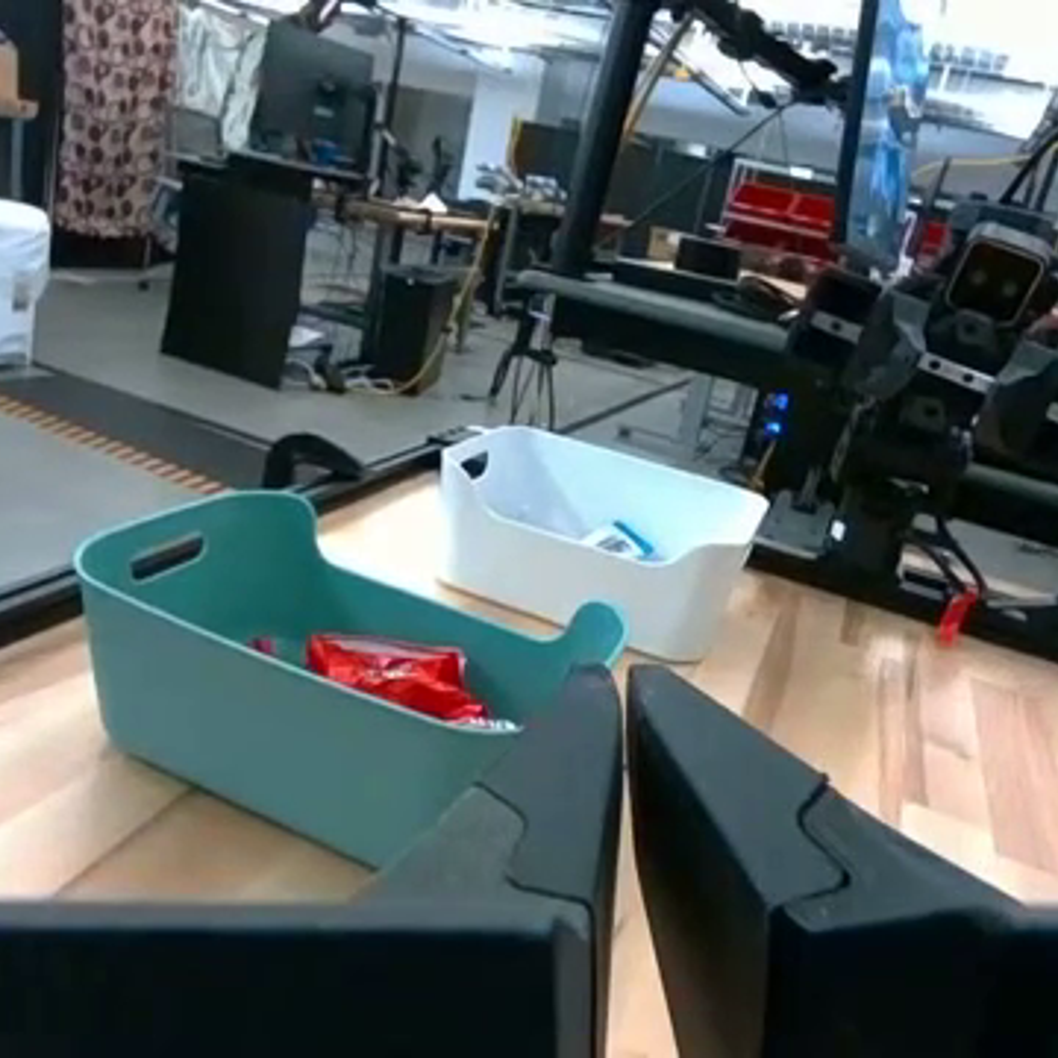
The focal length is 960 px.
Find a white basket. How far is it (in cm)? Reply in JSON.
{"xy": [539, 486], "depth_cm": 69.5}
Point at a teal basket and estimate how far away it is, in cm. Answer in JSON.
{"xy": [207, 577], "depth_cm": 44.1}
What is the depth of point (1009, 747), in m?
0.549
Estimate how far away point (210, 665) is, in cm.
32.9
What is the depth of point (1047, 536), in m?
0.989
